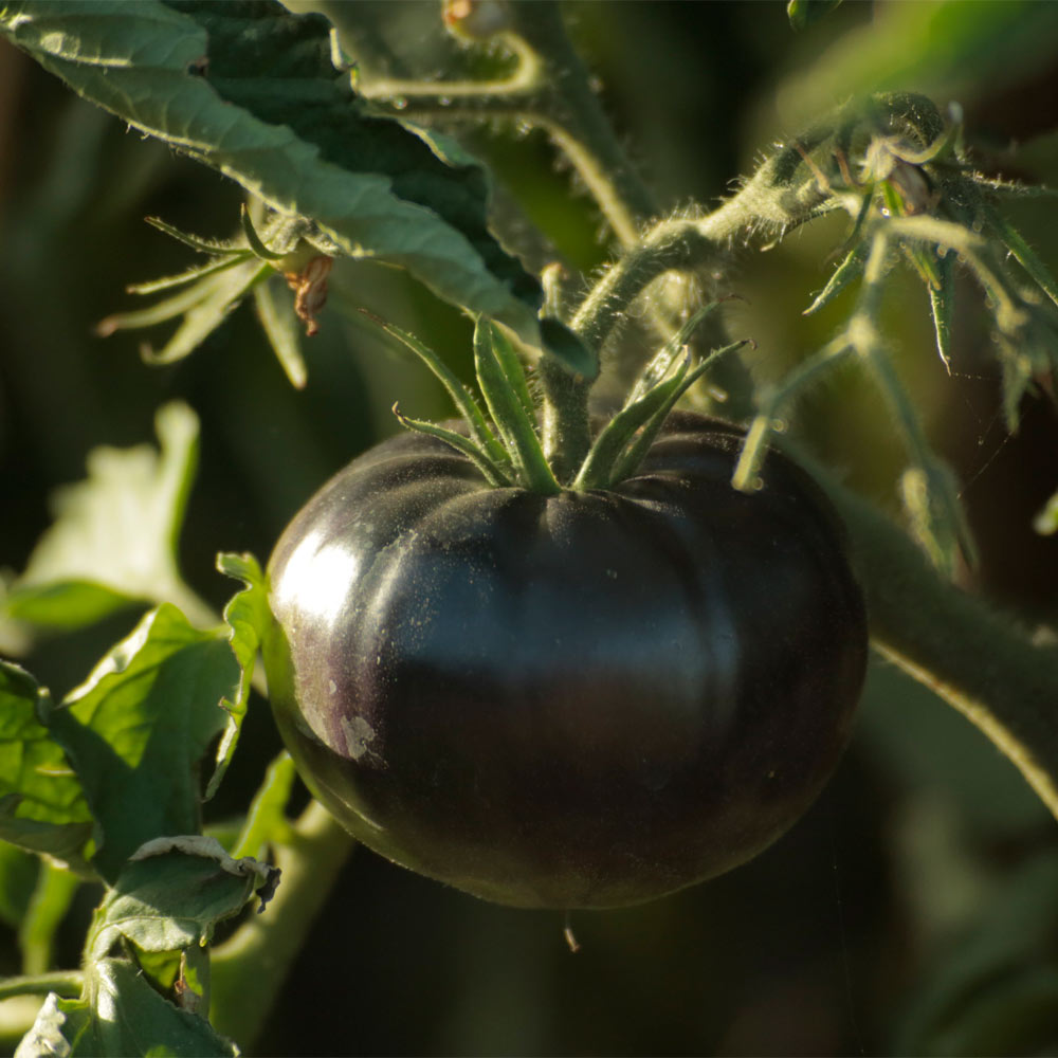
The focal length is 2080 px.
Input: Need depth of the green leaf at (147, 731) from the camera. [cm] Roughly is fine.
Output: Looks like 27 cm.
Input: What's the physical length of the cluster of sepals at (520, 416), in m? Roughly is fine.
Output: Looks like 0.04 m.
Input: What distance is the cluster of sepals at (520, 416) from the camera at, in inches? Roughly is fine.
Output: 9 in.
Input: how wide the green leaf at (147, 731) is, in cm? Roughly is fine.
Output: I'd estimate 2 cm.
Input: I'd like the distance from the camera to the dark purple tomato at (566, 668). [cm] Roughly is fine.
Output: Estimated at 23 cm.
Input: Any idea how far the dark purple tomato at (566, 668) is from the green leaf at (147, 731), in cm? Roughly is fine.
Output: Roughly 7 cm in a straight line.
